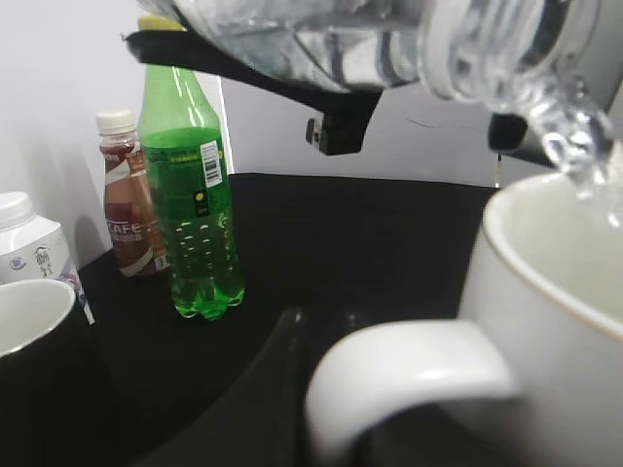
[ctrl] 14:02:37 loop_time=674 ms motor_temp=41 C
Calculate the distance from the bright green soda bottle at (190, 204) to the brown coffee bottle at (125, 195). Roughly is fine. Don't use digits.
One hundred fifteen millimetres
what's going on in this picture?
a clear gripper is held over a dark table with some drink bottles at the back left, a white cup at the left edge and a big white mug up close on the right.
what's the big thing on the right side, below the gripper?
it's a white mug with a handle.
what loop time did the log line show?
674 ms
depth from camera for the spot at pixel (82, 278)
Roughly is fine. Don't use digits.
Four hundred eighty-two millimetres
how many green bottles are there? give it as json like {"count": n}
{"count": 1}
How far away from the viewer does the brown coffee bottle at (125, 195) sit? Roughly is fine. Don't use digits.
Four hundred forty-six millimetres
